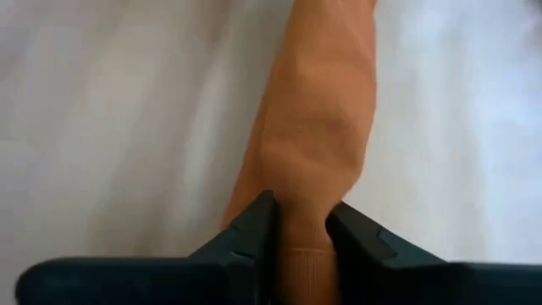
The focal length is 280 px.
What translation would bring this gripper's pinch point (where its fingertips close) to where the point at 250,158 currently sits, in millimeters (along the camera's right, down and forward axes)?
(-19, -16, 0)

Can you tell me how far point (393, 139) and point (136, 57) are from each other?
156 millimetres

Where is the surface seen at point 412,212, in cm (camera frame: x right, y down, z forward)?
(8.9, 3.7, 17.2)

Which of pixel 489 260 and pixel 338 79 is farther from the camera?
pixel 489 260

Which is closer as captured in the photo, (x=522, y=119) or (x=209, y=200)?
(x=209, y=200)

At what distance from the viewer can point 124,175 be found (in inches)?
4.30

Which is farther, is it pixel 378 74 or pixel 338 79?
pixel 378 74

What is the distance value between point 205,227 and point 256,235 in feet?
0.183

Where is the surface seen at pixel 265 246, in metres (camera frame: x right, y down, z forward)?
(-0.002, 0.024, 0.070)

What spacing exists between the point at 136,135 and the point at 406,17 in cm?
22.7

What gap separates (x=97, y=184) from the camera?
4.11 inches

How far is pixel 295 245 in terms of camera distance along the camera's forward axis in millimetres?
82

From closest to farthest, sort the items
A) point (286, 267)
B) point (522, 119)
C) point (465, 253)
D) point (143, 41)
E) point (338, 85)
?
point (286, 267) → point (338, 85) → point (143, 41) → point (465, 253) → point (522, 119)

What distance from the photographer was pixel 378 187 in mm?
165

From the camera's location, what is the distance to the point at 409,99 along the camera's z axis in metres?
0.200

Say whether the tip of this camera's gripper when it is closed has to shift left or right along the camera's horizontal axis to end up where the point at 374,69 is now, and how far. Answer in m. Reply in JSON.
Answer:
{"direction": "right", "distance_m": 0.035}

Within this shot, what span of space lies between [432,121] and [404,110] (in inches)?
1.16

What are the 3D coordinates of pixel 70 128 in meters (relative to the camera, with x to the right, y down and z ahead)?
(-0.078, -0.009, 0.105)

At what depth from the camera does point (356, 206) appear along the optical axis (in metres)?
0.154

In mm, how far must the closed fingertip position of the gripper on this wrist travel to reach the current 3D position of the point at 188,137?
56

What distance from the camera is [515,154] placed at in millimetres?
246

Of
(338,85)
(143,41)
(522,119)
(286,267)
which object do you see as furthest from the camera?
(522,119)

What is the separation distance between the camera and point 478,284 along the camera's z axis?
0.118 ft

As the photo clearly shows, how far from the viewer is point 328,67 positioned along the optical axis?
107mm

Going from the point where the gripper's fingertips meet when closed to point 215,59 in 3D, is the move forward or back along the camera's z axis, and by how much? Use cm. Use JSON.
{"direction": "forward", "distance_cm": 3.0}

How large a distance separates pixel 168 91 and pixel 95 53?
0.107 feet

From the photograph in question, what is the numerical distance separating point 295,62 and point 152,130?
0.066 meters
